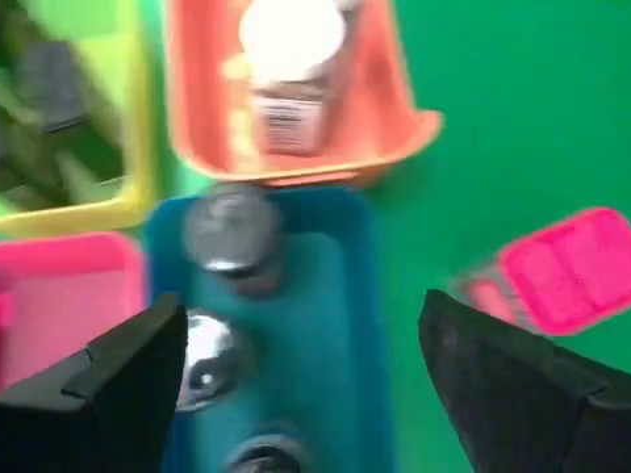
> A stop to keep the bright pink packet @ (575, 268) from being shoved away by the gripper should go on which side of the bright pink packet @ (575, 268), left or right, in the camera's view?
Right.
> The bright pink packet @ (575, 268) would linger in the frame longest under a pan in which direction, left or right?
Right.
